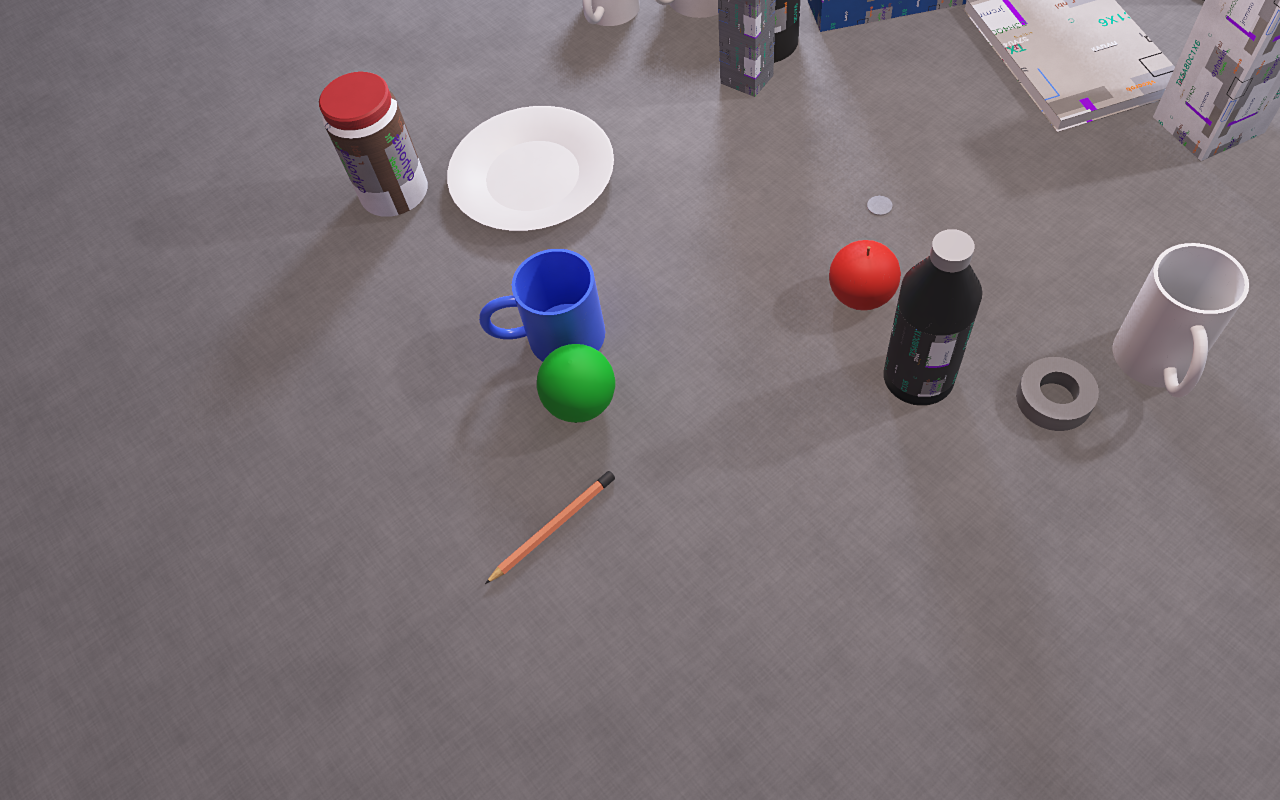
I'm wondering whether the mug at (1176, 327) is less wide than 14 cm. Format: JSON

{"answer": true}

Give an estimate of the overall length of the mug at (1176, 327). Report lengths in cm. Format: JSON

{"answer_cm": 12.3}

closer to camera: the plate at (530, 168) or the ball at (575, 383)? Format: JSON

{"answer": "ball"}

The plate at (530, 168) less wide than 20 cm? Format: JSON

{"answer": true}

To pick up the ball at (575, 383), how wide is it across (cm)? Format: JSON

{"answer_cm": 6.5}

